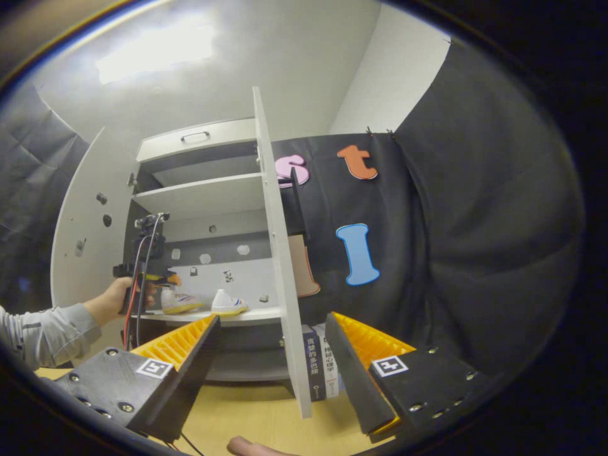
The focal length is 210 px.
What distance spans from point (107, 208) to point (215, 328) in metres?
0.572

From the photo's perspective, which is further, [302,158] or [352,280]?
[302,158]

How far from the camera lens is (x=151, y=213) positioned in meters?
0.663

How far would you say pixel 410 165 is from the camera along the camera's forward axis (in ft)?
3.428

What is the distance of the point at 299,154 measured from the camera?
111.4 centimetres

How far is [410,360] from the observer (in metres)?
0.068

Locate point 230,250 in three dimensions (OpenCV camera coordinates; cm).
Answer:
(-29.1, 10.2, 76.5)

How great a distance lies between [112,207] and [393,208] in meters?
1.183

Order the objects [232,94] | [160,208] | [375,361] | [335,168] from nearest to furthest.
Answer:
[375,361]
[160,208]
[335,168]
[232,94]

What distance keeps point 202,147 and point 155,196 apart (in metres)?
0.265

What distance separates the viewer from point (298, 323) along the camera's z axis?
0.220 meters

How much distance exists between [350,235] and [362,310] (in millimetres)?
395

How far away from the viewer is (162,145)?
574mm

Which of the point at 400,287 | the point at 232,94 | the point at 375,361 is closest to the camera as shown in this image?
the point at 375,361

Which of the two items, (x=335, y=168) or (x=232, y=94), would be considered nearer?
(x=335, y=168)

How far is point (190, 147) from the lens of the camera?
1.973 ft

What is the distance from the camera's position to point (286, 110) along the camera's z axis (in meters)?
1.898

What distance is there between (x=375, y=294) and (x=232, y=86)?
2142 millimetres

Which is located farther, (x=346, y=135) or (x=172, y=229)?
(x=346, y=135)

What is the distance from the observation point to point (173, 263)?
2.246 feet

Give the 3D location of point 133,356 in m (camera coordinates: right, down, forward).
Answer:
(-0.076, 0.070, 0.050)

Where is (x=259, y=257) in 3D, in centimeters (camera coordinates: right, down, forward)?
(-17.5, 13.3, 78.4)

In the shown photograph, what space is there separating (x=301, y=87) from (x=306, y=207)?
1.612m
